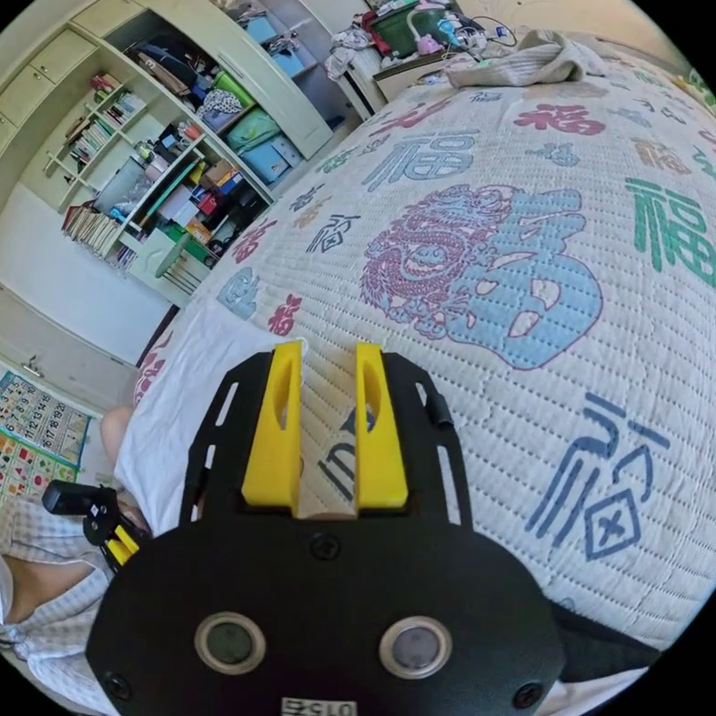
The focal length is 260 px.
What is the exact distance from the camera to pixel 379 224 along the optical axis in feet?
0.811

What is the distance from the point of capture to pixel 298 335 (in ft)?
0.787

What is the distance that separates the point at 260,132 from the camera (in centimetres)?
146.5

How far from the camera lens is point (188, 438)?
0.253m

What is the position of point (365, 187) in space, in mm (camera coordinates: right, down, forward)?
(15, -227, 302)

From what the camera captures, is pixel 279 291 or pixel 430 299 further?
pixel 279 291

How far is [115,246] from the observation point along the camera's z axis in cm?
127.3

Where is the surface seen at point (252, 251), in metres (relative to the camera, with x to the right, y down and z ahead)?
(-0.193, -0.198, 0.425)

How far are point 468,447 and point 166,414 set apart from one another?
0.378 metres

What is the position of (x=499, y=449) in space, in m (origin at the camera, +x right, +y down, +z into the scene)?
(0.073, 0.046, 0.116)

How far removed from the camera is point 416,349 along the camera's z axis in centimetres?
16.7

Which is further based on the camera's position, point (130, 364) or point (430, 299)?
point (130, 364)

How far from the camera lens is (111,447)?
0.415 meters

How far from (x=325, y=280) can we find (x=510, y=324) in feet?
0.575

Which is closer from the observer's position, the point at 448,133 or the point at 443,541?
the point at 443,541

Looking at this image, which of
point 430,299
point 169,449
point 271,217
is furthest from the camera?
point 271,217

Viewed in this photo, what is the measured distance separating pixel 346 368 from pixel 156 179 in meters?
2.201

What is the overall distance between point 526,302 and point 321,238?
24.1cm

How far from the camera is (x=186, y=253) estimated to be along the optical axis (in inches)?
61.75

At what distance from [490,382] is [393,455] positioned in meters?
0.089

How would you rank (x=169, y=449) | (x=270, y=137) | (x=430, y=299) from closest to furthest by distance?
(x=430, y=299)
(x=169, y=449)
(x=270, y=137)

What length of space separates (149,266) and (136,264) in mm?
113

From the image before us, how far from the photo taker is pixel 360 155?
38.8cm
